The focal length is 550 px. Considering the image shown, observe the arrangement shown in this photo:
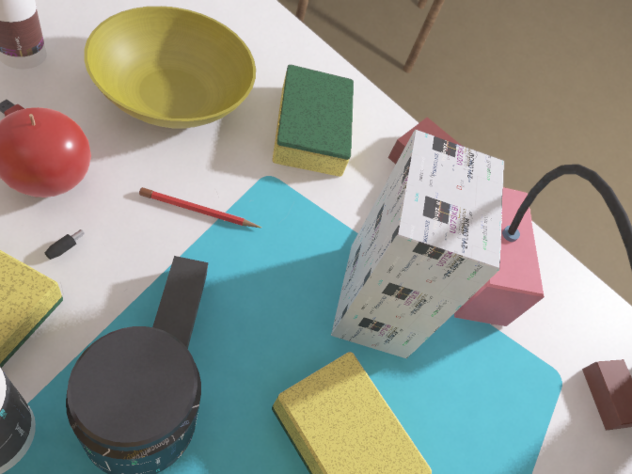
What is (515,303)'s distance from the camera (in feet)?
1.561

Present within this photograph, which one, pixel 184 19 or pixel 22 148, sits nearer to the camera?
pixel 22 148

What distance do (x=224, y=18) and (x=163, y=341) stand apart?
45.6 cm

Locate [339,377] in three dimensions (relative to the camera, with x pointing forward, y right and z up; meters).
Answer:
(0.419, 0.018, -0.108)

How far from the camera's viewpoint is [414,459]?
1.308ft

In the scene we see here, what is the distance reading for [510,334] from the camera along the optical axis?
0.515 metres

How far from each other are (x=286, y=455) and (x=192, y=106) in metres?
0.353

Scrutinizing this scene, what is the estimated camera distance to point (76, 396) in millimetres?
314

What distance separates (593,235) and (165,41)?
1414 mm

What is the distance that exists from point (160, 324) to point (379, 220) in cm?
18.4

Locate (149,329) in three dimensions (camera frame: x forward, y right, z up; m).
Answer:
(0.343, -0.103, -0.057)

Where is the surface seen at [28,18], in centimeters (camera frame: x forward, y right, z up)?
(51.3, -26.2, 20.0)

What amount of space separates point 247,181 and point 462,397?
0.284 meters

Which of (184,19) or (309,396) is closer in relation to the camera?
(309,396)

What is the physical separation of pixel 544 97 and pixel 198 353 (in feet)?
5.901

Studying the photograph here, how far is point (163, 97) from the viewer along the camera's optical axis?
56.7 cm

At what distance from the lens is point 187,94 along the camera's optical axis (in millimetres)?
577

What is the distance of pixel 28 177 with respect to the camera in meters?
0.437

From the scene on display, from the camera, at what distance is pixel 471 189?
0.371 meters

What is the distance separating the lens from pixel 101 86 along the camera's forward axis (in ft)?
1.692
